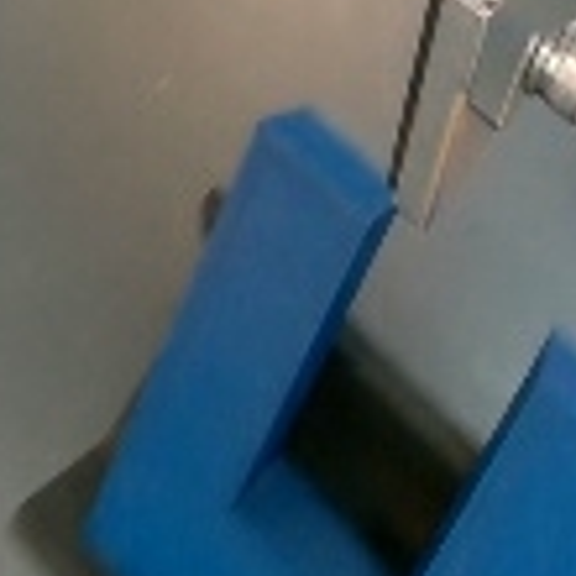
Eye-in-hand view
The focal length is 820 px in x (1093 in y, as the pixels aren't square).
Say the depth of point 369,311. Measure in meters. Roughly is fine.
0.27 meters
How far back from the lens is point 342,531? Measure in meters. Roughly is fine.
0.22 meters
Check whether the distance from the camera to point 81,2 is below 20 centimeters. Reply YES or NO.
NO
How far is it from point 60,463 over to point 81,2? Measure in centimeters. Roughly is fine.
13 centimeters
